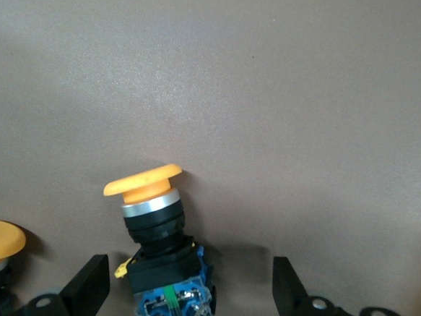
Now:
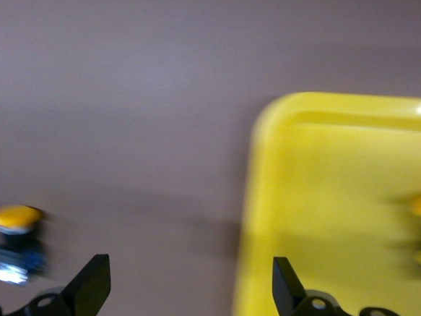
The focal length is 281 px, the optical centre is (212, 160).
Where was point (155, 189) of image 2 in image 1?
[274, 239]
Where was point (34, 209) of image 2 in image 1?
[14, 226]
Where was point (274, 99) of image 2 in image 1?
out of view
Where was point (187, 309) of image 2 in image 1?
out of view
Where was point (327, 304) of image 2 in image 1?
on the gripper
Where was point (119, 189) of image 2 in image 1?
[204, 223]
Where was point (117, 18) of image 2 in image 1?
out of view
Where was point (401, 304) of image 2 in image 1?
out of view
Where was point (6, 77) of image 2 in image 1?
out of view
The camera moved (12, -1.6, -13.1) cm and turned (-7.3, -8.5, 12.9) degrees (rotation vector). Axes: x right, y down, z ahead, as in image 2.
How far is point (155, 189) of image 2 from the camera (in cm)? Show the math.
Match in image 1: (274, 239)
Lens distortion: small
Corrected for the turn = (274, 239) rotated by (7.3, 8.5, -12.9) degrees = (330, 184)
Shift in x = 330 - 155 = 175 px
Pixels from centre = 330 - 212 = 118 px
Depth = (focal length * move right - pixels from centre * move ahead) / shift = (281 * 12 - 118 * (-13.1)) / 175 = (3372 - (-1545.8)) / 175 = 4917.8 / 175 = 28.1 cm
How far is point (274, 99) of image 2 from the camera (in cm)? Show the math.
Match in image 1: out of view, so can't triangulate
Depth: about 24.5 cm
